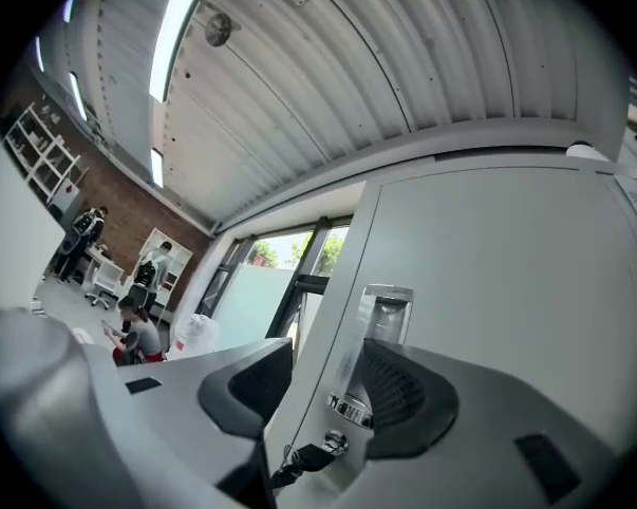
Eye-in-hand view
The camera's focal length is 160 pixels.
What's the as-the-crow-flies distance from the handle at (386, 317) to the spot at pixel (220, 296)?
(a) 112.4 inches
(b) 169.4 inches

(a) 112.4 inches

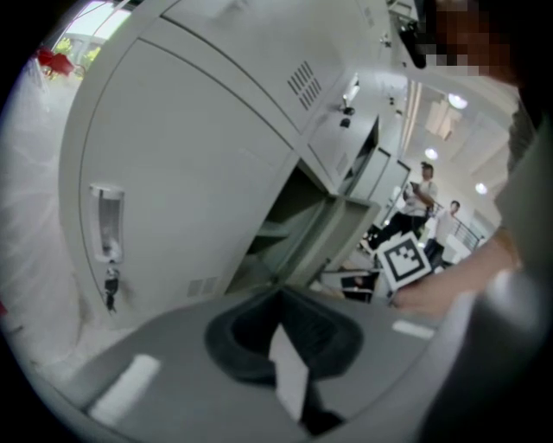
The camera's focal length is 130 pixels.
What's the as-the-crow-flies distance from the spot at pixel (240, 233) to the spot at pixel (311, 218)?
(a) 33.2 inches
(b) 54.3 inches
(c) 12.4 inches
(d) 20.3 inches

(c) 12.4 inches

